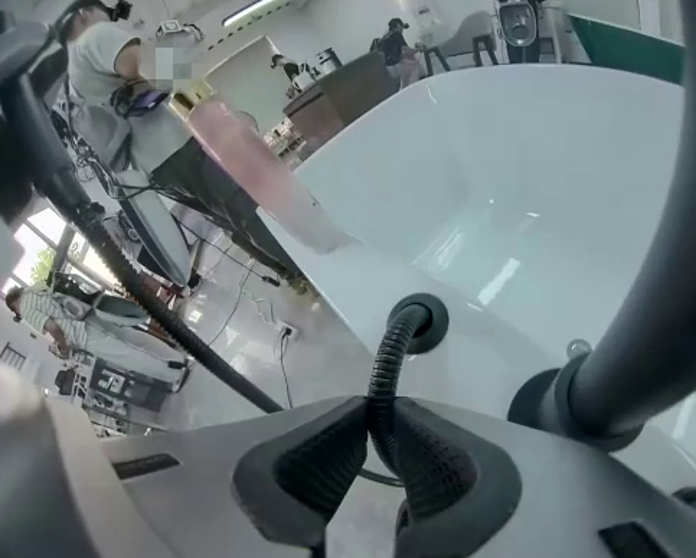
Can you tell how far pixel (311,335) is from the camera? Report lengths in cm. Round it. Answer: About 107 cm from the camera.
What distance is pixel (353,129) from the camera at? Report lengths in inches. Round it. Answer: That's 23 in.
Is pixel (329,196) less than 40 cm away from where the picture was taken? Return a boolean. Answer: false
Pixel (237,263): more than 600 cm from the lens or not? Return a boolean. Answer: false
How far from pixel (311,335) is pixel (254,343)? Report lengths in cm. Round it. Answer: 50 cm or so.
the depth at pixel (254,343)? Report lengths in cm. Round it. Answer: 132 cm from the camera.
